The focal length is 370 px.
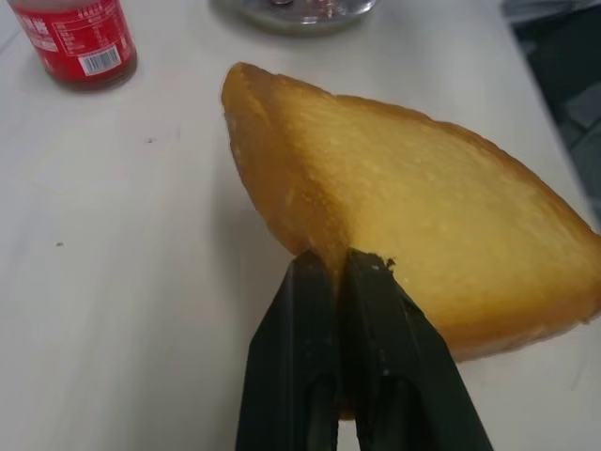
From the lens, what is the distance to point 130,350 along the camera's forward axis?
180 mm

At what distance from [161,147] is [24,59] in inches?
5.63

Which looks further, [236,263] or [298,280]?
[236,263]

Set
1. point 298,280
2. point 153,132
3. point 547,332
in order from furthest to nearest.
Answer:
point 153,132 > point 547,332 > point 298,280

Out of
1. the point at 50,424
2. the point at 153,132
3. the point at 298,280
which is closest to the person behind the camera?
the point at 298,280

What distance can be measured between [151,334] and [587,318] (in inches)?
7.21

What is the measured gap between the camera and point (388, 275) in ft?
0.257

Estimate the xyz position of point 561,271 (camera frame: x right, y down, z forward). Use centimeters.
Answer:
(8.8, 1.4, 12.3)

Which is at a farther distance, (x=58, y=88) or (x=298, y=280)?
(x=58, y=88)

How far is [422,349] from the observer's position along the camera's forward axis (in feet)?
0.207

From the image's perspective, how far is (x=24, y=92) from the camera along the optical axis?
256 millimetres

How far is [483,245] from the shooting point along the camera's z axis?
0.120 metres

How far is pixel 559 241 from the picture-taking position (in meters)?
0.131

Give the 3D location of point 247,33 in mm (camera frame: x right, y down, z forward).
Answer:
(-43, -162, 303)

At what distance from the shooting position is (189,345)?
18.3 cm

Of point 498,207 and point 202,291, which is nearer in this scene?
point 498,207

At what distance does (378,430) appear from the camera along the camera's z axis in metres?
0.063

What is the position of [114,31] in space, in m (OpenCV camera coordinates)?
(-0.123, -0.132, 0.242)

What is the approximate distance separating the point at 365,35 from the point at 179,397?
30.0 cm

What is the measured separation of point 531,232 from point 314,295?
99 millimetres

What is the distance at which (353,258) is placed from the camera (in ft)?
0.278

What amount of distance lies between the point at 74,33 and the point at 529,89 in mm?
330

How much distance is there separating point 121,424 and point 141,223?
0.333 feet
